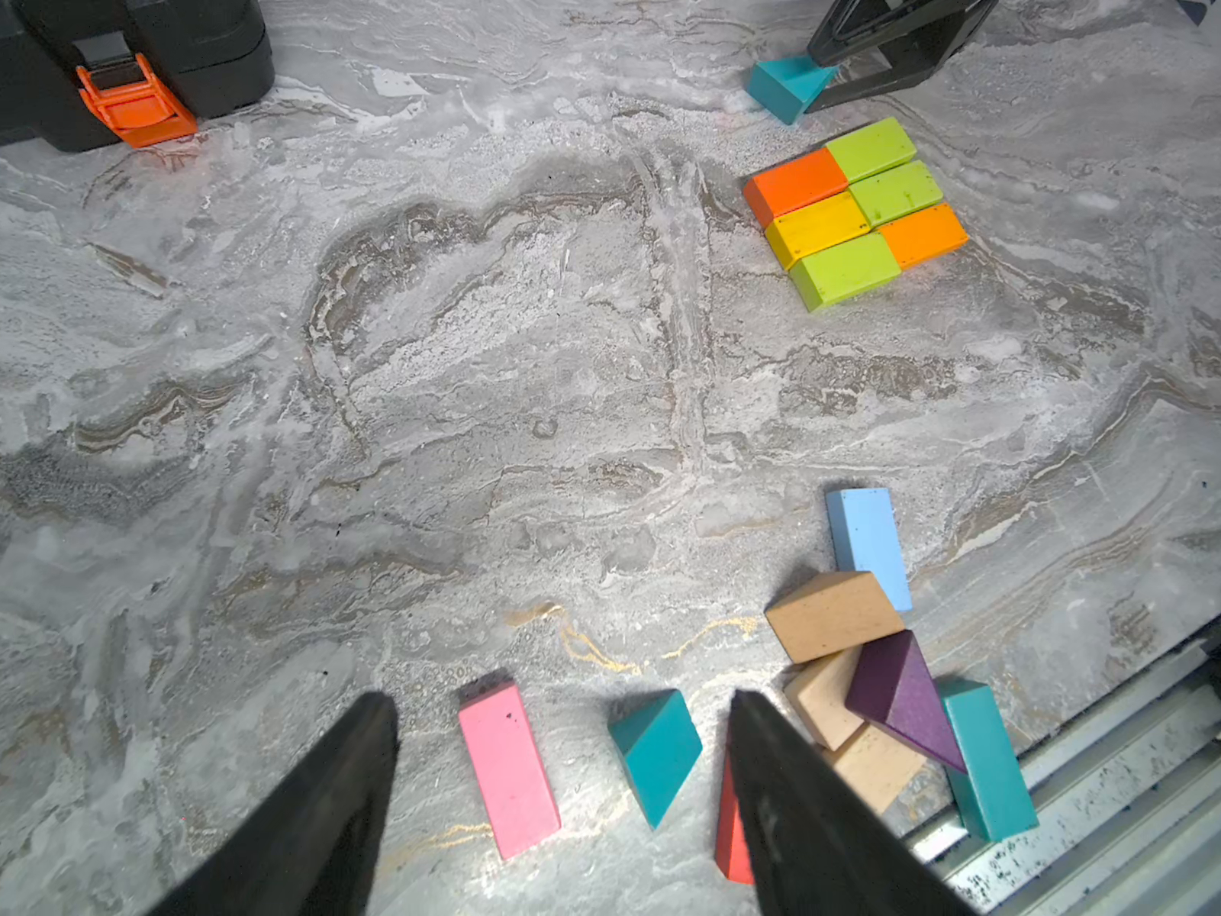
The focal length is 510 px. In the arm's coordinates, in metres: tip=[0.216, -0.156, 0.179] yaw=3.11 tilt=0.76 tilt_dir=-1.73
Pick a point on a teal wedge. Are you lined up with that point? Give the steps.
Teal wedge: at (787, 86)
Spot straight below the gripper: (527, 642)
Gap right in the image ≈ 0.162 m
Gap up in the image ≈ 0.317 m
Image right, in the arm's axes = (cos(yaw), sin(yaw)) = (cos(3.11), sin(3.11)) = (-1.000, 0.032)
Image up, in the arm's axes = (-sin(yaw), cos(yaw)) = (-0.032, -1.000)
Move = gap right · image right + gap up · image up = 0.162 · (-1.000, 0.032) + 0.317 · (-0.032, -1.000) = (-0.172, -0.312) m
Target = tip + move = (0.216, -0.156) + (-0.172, -0.312) = (0.044, -0.468) m
Distance to move = √((-0.172)² + (-0.312)²) = 0.356 m
Lined up (within 0.02 m)? 0.356 ≥ 0.02, so no
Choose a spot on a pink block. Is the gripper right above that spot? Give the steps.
Pink block: at (508, 769)
Spot straight below the gripper: (527, 642)
Gap right in the image ≈ -0.008 m
Gap up in the image ≈ -0.050 m
Image right, in the arm's axes = (cos(yaw), sin(yaw)) = (cos(3.11), sin(3.11)) = (-1.000, 0.032)
Image up, in the arm's axes = (-sin(yaw), cos(yaw)) = (-0.032, -1.000)
Move = gap right · image right + gap up · image up = -0.008 · (-1.000, 0.032) + (-0.050) · (-0.032, -1.000) = (0.010, 0.050) m
Target = tip + move = (0.216, -0.156) + (0.010, 0.050) = (0.226, -0.106) m
Distance to move = √(0.010² + 0.050²) = 0.051 m
Lined up (within 0.02 m)? 0.051 ≥ 0.02, so no
